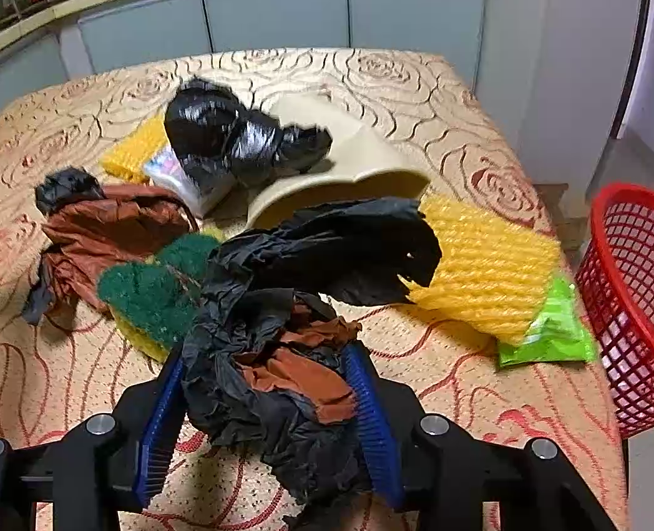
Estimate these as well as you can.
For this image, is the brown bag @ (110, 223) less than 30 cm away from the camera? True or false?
true
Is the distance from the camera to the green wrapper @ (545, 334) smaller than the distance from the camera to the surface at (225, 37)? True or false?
true
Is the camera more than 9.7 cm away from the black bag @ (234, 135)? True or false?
true
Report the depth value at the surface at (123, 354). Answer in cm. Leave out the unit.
16
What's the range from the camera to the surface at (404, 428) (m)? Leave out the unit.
0.08
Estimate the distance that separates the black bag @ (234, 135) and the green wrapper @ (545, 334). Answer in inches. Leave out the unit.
7
